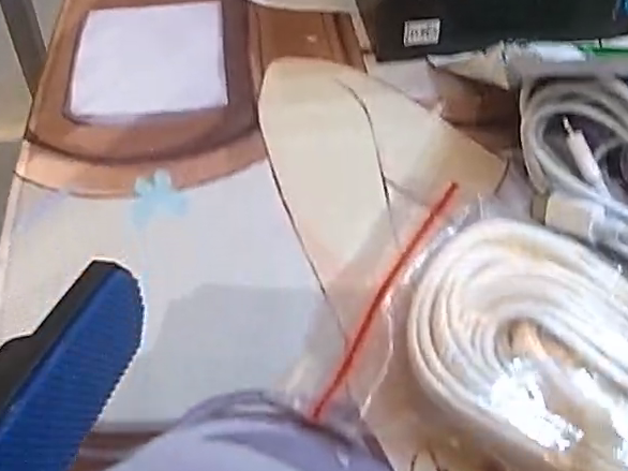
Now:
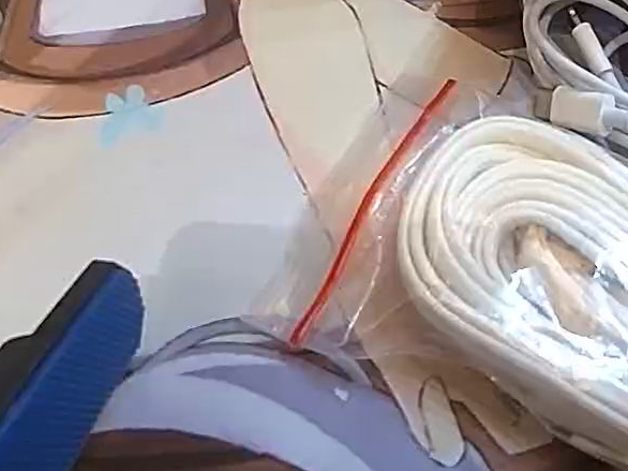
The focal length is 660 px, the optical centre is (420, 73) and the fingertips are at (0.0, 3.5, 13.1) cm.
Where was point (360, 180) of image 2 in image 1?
[373, 276]
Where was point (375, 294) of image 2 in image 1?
[384, 377]
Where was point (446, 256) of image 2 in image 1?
[448, 345]
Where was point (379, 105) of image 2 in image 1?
[388, 204]
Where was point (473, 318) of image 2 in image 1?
[468, 398]
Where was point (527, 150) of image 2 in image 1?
[524, 253]
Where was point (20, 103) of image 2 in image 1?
[54, 178]
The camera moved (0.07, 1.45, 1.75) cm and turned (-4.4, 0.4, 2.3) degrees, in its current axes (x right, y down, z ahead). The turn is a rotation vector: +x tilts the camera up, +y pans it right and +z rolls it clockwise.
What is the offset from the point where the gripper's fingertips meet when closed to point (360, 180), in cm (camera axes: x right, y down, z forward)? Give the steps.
Match in image 1: (373, 276)
Lens distortion: too large to triangulate
Depth by eye ≈ 15.4 cm
Right of the camera = (x - centre x) × depth / focal length = (360 - 420) × 15.4 / 660 = -1.4 cm
Down from the camera = (y - centre y) × depth / focal length = (180 - 73) × 15.4 / 660 = 2.5 cm
From the fingertips = (right, down, depth) - fingertips = (-1.4, 2.5, 15.4) - (0.0, 3.5, 13.1) = (-1.4, -1.0, 2.3) cm
Would the fingertips close on that exact spot? no
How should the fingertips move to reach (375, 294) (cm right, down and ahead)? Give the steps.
Match in image 1: (384, 377)
Lens distortion: too large to triangulate
Depth by eye ≈ 13.3 cm
Right of the camera = (x - centre x) × depth / focal length = (375 - 420) × 13.3 / 660 = -0.9 cm
Down from the camera = (y - centre y) × depth / focal length = (294 - 73) × 13.3 / 660 = 4.5 cm
From the fingertips = (right, down, depth) - fingertips = (-0.9, 4.5, 13.3) - (0.0, 3.5, 13.1) = (-0.9, 1.0, 0.2) cm
Would the fingertips close on that exact spot? maybe
